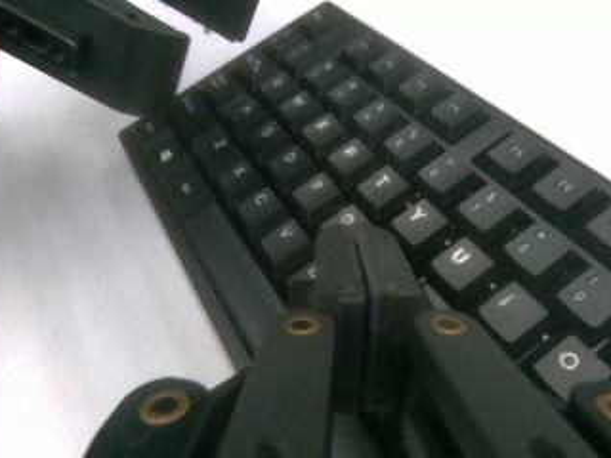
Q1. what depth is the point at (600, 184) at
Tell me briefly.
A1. Looks like 12.5 centimetres.

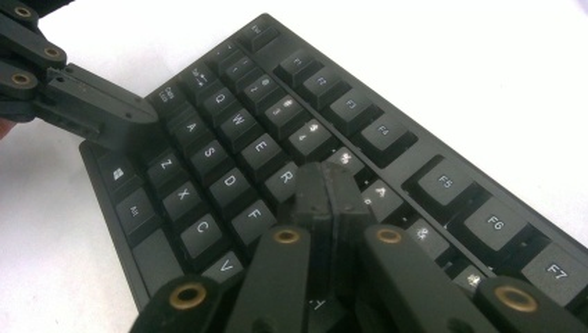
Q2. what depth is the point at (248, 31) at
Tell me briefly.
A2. Looks like 16.3 centimetres.

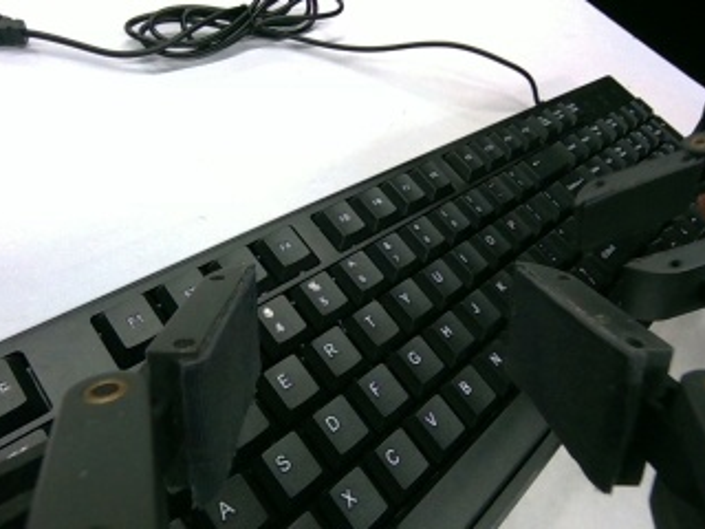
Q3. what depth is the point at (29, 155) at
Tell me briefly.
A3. Looks like 18.5 centimetres.

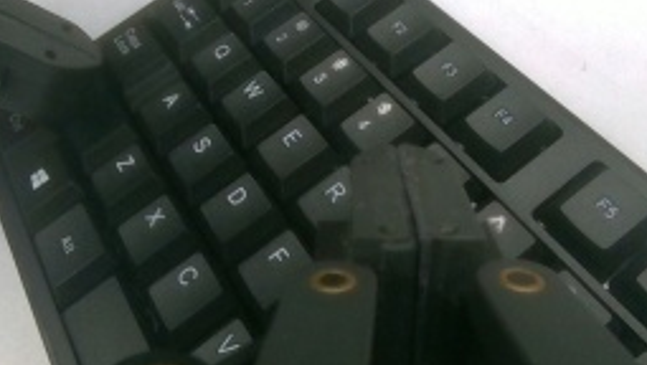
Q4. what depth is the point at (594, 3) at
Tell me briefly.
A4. Looks like 15.8 centimetres.

